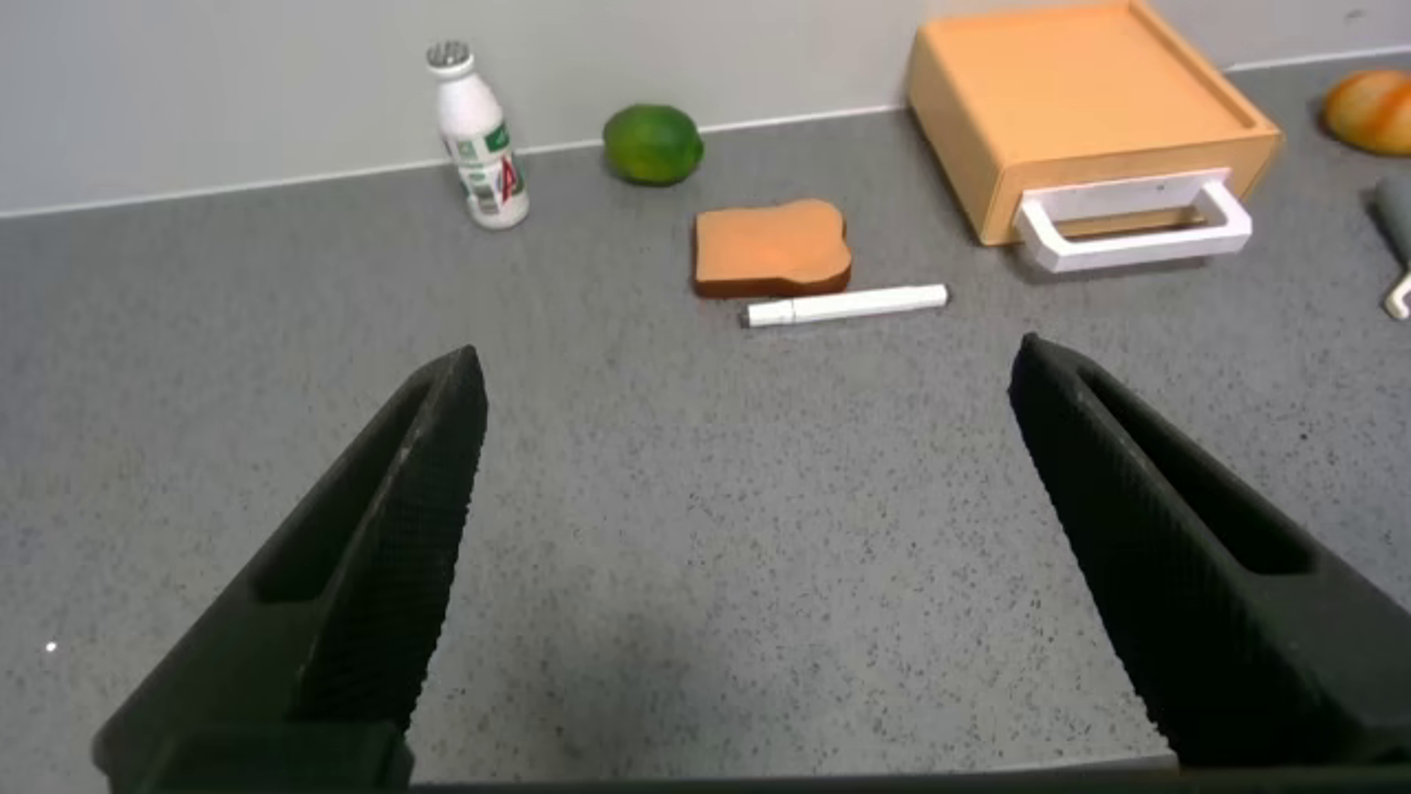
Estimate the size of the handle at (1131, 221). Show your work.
Physical span ≈ 15.1 cm
Edges: (1020, 234), (1242, 209)
Span in pixels = √((1242 − 1020)² + (234 − 209)²) = 223 px
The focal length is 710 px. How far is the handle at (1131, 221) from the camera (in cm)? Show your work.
Distance from the camera = focal length × physical span ÷ span in pixels = 710 × 15.1 ÷ 223 = 48.1 cm
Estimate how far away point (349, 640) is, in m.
0.07
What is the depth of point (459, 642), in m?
0.39
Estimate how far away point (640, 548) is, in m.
0.42
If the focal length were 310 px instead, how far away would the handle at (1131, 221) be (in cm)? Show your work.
Distance from the camera = focal length × physical span ÷ span in pixels = 310 × 15.1 ÷ 223 = 21.0 cm
